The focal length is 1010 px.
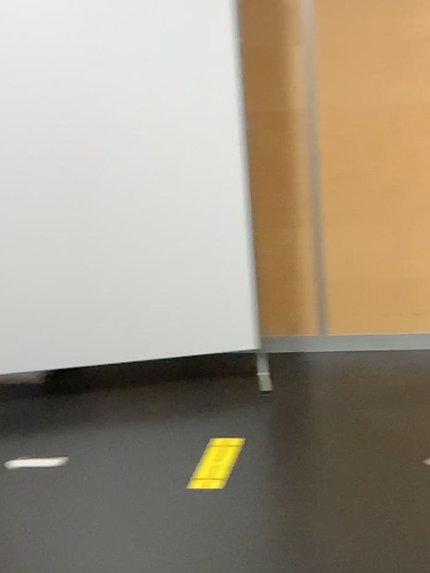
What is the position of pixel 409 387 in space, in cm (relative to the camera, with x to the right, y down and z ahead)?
(77, 40, 392)

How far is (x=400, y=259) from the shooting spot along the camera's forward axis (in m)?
4.31

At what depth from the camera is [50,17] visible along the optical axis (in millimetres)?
3774

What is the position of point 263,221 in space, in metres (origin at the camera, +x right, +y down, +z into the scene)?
(0.21, -0.28, 4.36)

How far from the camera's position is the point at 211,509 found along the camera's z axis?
3.09 metres

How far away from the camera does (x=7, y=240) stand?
156 inches

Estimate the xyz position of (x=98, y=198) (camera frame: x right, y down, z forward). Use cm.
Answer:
(-45, -34, 396)

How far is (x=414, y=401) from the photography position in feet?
12.4

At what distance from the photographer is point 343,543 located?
281 centimetres

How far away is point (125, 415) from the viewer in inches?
153

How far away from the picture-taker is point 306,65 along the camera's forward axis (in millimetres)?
4169

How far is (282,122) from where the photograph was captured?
4.26 meters
